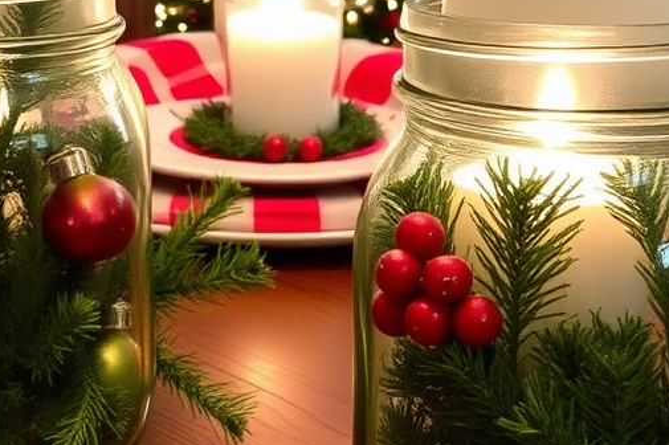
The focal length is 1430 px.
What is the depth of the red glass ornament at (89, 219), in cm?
47.5
